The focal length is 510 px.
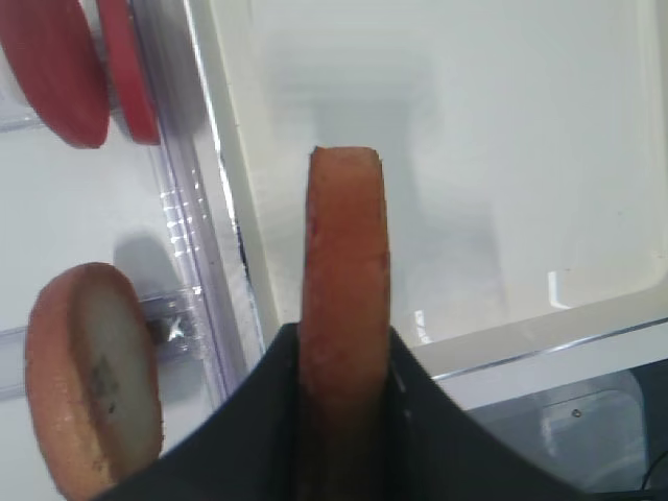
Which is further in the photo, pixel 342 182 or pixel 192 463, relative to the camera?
pixel 342 182

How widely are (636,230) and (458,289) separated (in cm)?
10.6

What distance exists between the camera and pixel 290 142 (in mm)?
259

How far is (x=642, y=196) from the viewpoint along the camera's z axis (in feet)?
0.940

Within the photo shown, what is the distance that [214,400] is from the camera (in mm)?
272

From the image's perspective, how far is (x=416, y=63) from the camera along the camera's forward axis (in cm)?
26.2

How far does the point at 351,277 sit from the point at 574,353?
0.845 feet

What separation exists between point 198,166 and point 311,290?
18.3cm

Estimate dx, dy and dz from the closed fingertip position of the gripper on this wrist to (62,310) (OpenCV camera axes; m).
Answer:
(-0.094, 0.000, 0.055)

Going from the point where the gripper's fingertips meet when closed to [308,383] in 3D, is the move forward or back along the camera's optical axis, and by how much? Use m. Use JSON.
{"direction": "back", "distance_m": 0.033}

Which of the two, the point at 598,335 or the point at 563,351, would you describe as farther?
the point at 563,351

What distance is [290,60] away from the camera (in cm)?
25.4

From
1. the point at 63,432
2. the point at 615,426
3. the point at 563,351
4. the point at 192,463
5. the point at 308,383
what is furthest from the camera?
the point at 615,426

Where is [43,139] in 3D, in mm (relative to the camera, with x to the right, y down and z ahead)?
(-139, -42, 246)

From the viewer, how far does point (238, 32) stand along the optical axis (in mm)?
247

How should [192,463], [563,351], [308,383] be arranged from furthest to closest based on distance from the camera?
[563,351] > [308,383] > [192,463]

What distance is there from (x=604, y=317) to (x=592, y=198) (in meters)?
0.066

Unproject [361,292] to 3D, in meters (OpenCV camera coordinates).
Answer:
(0.005, 0.011, 0.088)

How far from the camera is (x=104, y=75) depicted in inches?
8.98

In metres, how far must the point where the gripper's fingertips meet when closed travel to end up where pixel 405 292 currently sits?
0.162

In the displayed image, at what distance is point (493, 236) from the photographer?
0.917 ft

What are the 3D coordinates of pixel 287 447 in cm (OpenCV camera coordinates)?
(-0.7, 3.4, 8.0)

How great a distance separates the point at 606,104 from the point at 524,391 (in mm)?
166

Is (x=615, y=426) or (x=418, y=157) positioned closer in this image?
(x=418, y=157)

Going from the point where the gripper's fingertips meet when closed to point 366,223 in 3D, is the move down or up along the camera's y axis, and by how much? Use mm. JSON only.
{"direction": "up", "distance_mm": 29}

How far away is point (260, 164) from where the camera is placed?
257mm

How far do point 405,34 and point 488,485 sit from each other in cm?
23.7
